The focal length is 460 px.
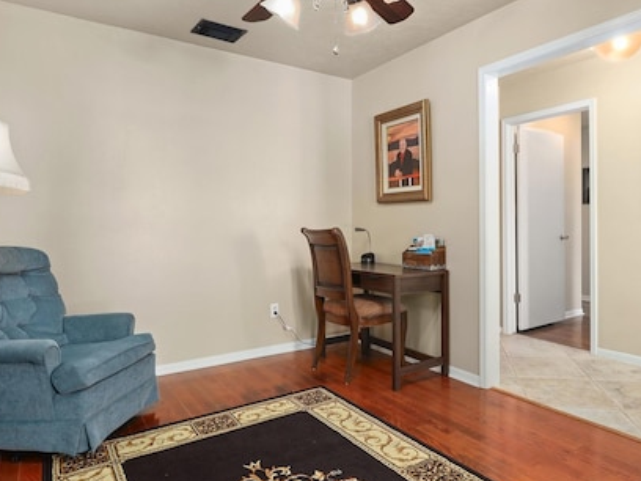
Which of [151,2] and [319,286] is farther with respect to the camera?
[319,286]

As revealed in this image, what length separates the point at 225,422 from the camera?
265 centimetres

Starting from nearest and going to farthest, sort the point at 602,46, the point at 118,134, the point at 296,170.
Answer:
1. the point at 602,46
2. the point at 118,134
3. the point at 296,170

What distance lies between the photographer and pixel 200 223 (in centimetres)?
371

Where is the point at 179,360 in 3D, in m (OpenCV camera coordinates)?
(-1.03, 0.90, 3.64)

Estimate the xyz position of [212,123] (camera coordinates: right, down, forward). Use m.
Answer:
(-0.82, -0.93, 3.75)

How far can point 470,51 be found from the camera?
3007 mm

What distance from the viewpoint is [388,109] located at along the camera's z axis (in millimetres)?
3852

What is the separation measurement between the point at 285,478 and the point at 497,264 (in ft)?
6.20

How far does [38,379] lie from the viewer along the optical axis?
7.39 feet

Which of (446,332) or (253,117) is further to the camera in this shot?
(253,117)

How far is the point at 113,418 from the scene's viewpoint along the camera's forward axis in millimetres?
2478

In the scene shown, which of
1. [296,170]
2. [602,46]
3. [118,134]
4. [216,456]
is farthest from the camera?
[296,170]

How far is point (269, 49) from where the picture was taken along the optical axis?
367 cm

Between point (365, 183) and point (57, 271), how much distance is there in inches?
96.6

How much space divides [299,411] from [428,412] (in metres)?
0.75

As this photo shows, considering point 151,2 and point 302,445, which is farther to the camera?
point 151,2

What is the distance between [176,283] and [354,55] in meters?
2.28

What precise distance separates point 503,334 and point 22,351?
12.7 ft

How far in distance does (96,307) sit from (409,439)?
2305mm

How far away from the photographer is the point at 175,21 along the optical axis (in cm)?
323

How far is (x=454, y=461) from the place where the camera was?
2050 millimetres

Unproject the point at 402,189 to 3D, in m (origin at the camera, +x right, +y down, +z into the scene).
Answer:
(0.69, -0.42, 3.69)
